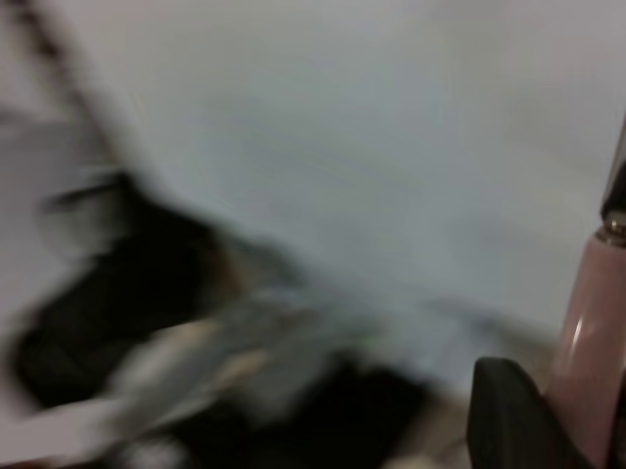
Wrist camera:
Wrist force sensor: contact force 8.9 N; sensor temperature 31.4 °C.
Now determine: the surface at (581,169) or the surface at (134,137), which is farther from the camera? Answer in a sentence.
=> Checking the surface at (581,169) against the surface at (134,137), the farther from the camera turns out to be the surface at (134,137).
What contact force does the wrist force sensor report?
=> The wrist force sensor reports a contact force of 8.9 N.
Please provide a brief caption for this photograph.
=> Glossy pink object before an indistinct, cluttered scene
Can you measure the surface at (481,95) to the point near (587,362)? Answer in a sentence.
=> Going straight from the surface at (481,95) to the point near (587,362) covers 24.2 cm.
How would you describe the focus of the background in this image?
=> Heavily blurred
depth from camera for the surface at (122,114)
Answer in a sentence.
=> The z-distance from the camera to the surface at (122,114) is 72.4 cm.
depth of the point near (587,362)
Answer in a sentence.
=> From the viewpoint of this photo, the point near (587,362) is 11.2 cm away.
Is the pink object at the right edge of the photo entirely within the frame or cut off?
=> The pink object is cut off by the edge of the frame.
